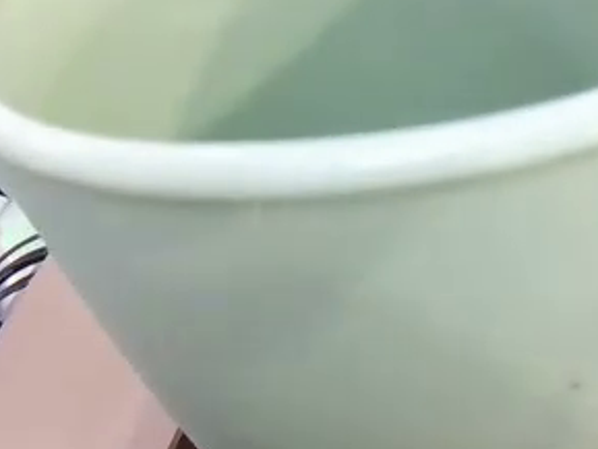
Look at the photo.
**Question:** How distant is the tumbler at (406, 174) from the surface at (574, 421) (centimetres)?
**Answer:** approx. 3.7 cm

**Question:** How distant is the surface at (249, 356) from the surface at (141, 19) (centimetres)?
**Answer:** approx. 5.9 cm

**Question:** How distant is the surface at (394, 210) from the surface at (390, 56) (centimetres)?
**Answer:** approx. 7.8 cm

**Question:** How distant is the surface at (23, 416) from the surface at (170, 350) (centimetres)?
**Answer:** approx. 41.1 cm

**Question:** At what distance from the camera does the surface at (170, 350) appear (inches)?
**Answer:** approx. 2.6 in

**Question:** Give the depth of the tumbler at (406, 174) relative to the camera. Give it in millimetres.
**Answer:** approx. 47 mm

